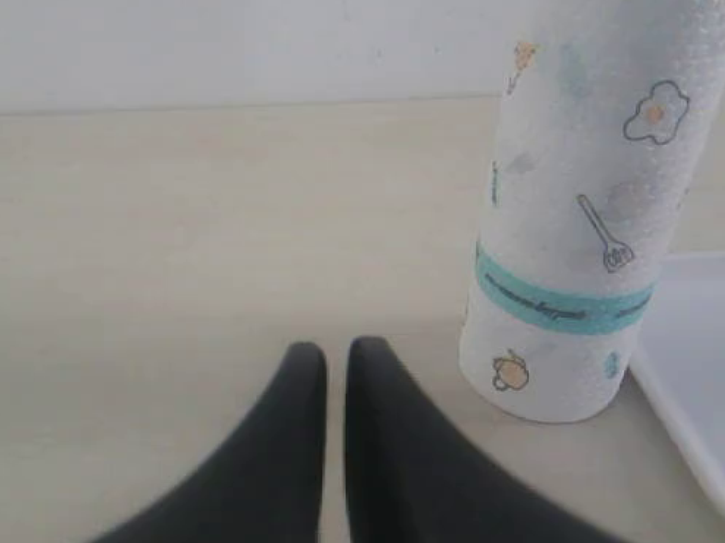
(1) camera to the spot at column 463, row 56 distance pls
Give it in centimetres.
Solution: 63.8 cm
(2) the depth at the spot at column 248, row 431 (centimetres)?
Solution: 8.6 cm
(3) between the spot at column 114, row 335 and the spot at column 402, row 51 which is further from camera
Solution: The spot at column 402, row 51
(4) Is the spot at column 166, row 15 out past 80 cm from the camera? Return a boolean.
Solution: False
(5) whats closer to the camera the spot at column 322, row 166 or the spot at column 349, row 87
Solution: The spot at column 322, row 166
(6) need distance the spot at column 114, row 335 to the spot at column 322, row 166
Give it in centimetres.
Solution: 22.7 cm
